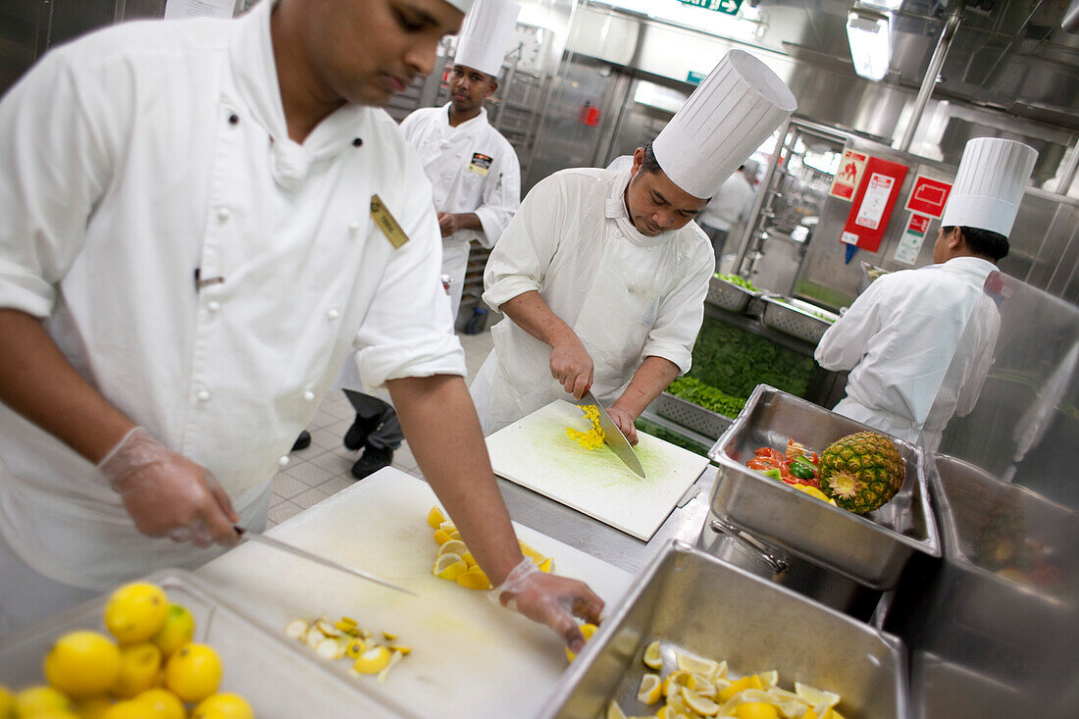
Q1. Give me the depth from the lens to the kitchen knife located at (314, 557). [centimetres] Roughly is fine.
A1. Around 103 centimetres.

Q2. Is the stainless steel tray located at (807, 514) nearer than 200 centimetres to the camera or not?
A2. Yes

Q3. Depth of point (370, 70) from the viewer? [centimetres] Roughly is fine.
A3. Point (370, 70) sits about 100 centimetres away.

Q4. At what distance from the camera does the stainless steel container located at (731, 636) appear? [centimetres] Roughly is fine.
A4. I'd say 126 centimetres.

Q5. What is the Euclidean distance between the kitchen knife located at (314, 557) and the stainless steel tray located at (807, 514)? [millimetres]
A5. Just about 703 millimetres.

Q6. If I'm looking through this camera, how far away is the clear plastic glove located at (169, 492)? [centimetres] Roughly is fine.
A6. That's 96 centimetres.

